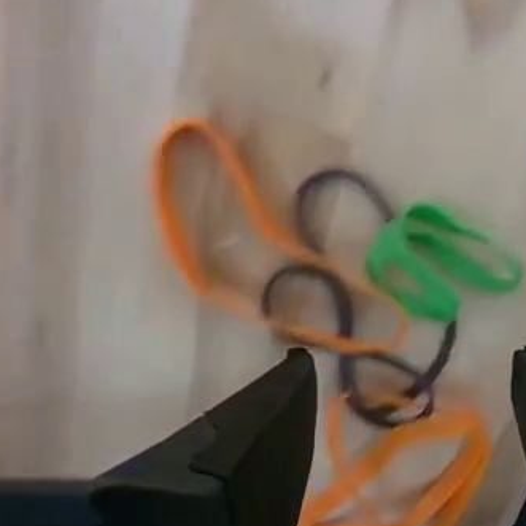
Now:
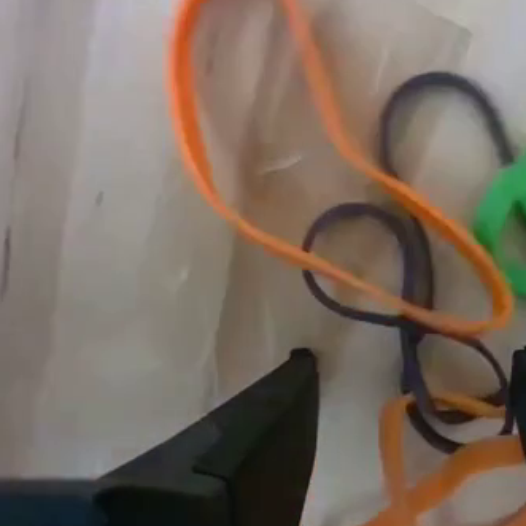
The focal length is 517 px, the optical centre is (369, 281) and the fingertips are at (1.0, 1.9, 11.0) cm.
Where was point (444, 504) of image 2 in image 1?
[379, 475]
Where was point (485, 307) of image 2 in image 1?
[391, 330]
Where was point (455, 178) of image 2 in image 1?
[353, 243]
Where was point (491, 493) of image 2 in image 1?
[416, 463]
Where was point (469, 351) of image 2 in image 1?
[382, 363]
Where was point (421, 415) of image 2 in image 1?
[358, 410]
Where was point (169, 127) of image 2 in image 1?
[148, 226]
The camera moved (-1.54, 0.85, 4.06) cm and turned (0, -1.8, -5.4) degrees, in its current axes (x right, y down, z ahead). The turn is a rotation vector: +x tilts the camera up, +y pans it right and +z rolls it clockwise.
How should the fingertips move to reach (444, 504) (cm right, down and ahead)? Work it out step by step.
In image 1: (379, 475)
Lens distortion: small
Without the rotation = (379, 475) rotated by (0, 1.8, 5.4) degrees = (377, 476)
Shift in x = 377 − 444 = -67 px
Pixels from centre = 377 − 369 = 8 px
Depth = (focal length × move right − pixels from centre × move ahead) ÷ shift = (517 × (-1.54) − 8 × 4.06) ÷ (-67) = (-796.18 − 32.48) ÷ (-67) = -828.66 ÷ (-67) = 12.4 cm
Right of the camera = (x − centre x) × depth ÷ focal length = (444 − 369) × 12.4 ÷ 517 = 1.8 cm
Down from the camera = (y − centre y) × depth ÷ focal length = (504 − 281) × 12.4 ÷ 517 = 5.3 cm
Offset = (right, down, depth) − fingertips = (1.8, 5.3, 12.4) − (1.0, 1.9, 11.0) = (0.8, 3.4, 1.4) cm
Would closing now pinch that exact spot? no
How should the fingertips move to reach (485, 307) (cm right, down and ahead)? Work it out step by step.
In image 1: (391, 330)
Lens distortion: small
Without the rotation = (391, 330) rotated by (0, 1.8, 5.4) degrees = (403, 333)
Shift in x = 403 − 485 = -82 px
Pixels from centre = 403 − 369 = 34 px
Depth = (focal length × move right − pixels from centre × move ahead) ÷ shift = (517 × (-1.54) − 34 × 4.06) ÷ (-82) = (-796.18 − 138.04) ÷ (-82) = -934.22 ÷ (-82) = 11.4 cm
Right of the camera = (x − centre x) × depth ÷ focal length = (485 − 369) × 11.4 ÷ 517 = 2.6 cm
Down from the camera = (y − centre y) × depth ÷ focal length = (307 − 281) × 11.4 ÷ 517 = 0.6 cm
Offset = (right, down, depth) − fingertips = (2.6, 0.6, 11.4) − (1.0, 1.9, 11.0) = (1.6, -1.3, 0.4) cm
Would closing now pinch that exact spot? maybe
